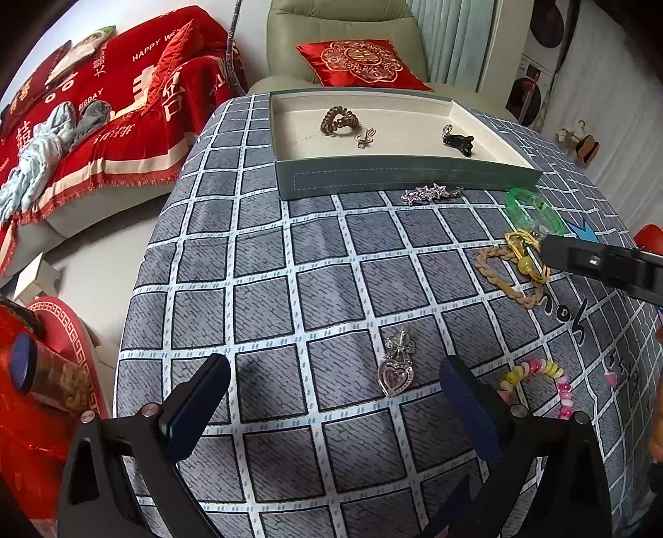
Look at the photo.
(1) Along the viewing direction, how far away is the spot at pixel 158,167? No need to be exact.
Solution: 0.65 metres
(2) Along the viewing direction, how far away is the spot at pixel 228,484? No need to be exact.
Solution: 0.09 metres
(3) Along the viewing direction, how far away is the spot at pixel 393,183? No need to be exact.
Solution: 0.19 metres
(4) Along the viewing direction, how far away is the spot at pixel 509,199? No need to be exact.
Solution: 0.19 metres
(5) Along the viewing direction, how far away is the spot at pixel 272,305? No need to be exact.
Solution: 0.14 metres
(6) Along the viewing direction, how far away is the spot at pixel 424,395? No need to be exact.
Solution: 0.11 metres
